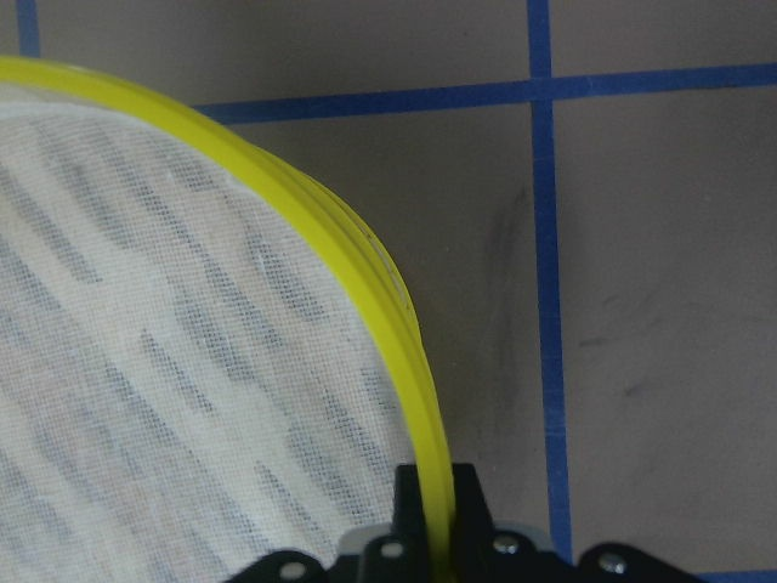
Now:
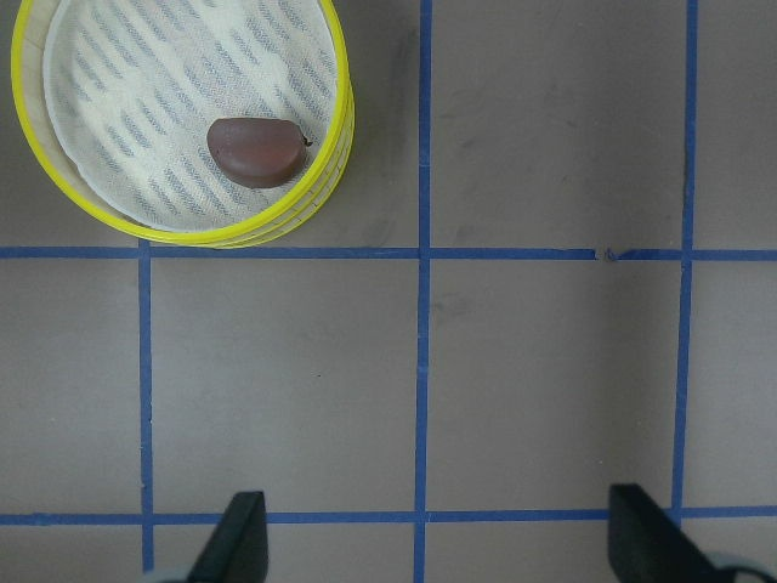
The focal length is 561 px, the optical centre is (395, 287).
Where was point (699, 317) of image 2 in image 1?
out of view
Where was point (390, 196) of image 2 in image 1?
[495, 491]
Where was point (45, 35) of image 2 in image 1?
out of view
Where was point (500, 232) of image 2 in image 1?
[703, 544]
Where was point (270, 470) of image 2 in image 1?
out of view
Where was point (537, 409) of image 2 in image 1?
out of view
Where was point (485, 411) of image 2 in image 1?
out of view
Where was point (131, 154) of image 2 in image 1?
out of view
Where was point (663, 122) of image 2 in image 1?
out of view
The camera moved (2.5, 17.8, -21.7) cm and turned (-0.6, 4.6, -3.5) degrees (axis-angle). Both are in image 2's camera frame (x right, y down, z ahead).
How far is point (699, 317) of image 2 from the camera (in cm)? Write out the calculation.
Match in image 1: out of view, so can't triangulate
Depth ≈ 50.9 cm
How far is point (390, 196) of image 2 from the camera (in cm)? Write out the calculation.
Match in image 1: (495, 491)
Lens distortion: small
With the camera's turn undone = (495, 491) rotated by (0.6, -4.6, 3.5) degrees = (437, 487)
Disparity in y = 487 − 196 = 291 px
Pixels from centre = 487 − 287 = 200 px
Depth = (focal length × move down − pixels from centre × move ahead) ÷ disparity = (561 × 17.8 − 200 × (-21.7)) ÷ 291 = (9985.8 − (-4340)) ÷ 291 = 14325.8 ÷ 291 = 49.2 cm
